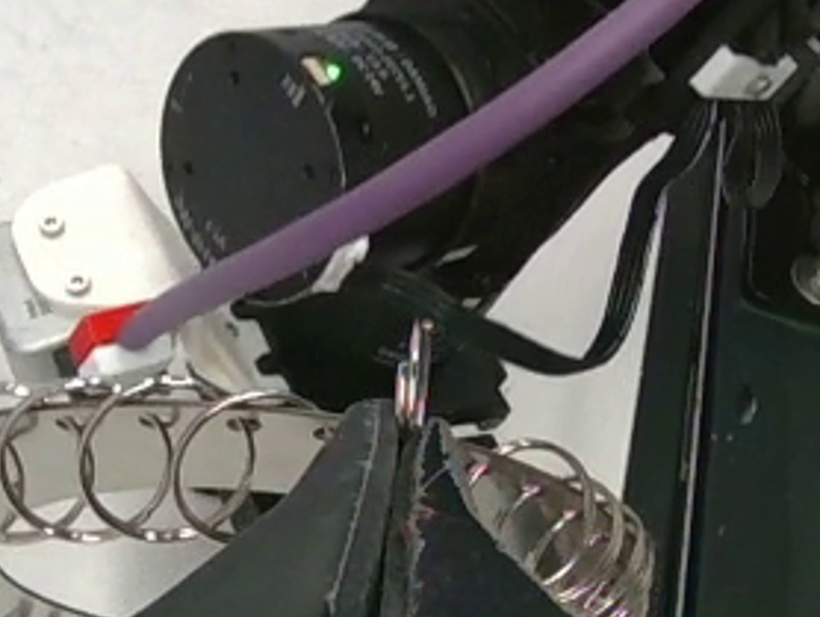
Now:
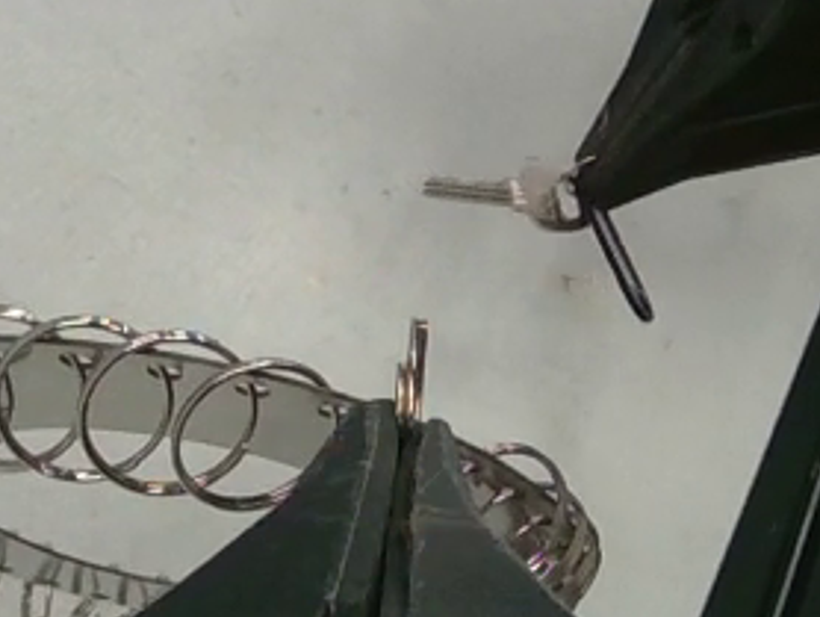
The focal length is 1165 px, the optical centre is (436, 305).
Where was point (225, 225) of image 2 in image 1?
hidden
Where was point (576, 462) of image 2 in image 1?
hidden
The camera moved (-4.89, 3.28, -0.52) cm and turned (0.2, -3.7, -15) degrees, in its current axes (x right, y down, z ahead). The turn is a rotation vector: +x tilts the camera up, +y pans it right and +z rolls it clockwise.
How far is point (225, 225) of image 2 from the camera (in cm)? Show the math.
Same point in image 1: hidden, so can't triangulate
Depth ≈ 46.3 cm
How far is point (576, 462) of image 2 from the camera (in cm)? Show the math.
Same point in image 1: hidden, so can't triangulate
Depth ≈ 45.9 cm
